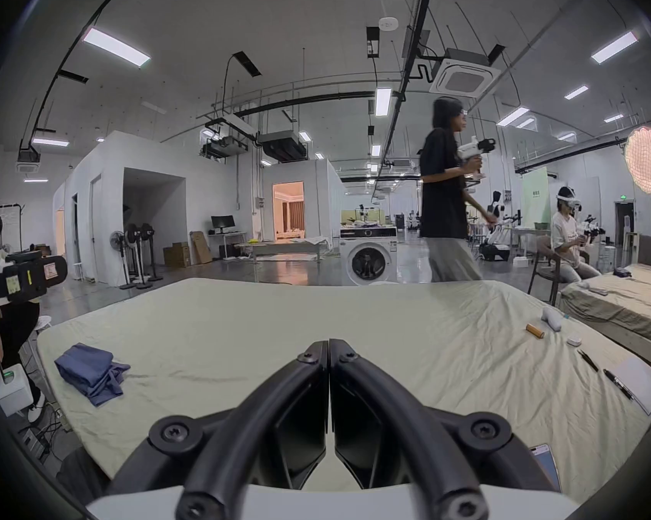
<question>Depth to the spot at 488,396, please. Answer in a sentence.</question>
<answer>Seen from the camera, the spot at 488,396 lies at a depth of 29.9 centimeters.</answer>
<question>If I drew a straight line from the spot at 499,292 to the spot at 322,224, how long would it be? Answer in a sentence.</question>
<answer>The straight-line distance between the spot at 499,292 and the spot at 322,224 is 659.8 centimeters.</answer>
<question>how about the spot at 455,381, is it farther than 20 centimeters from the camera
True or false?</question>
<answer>True</answer>
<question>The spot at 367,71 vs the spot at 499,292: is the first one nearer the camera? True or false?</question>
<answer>False</answer>
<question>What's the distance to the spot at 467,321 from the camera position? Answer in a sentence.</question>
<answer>In camera coordinates, the spot at 467,321 has a depth of 62.2 centimeters.</answer>
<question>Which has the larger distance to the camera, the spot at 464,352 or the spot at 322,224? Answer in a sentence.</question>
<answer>As for the spot at 464,352 and the spot at 322,224, the farther away is the spot at 322,224.</answer>
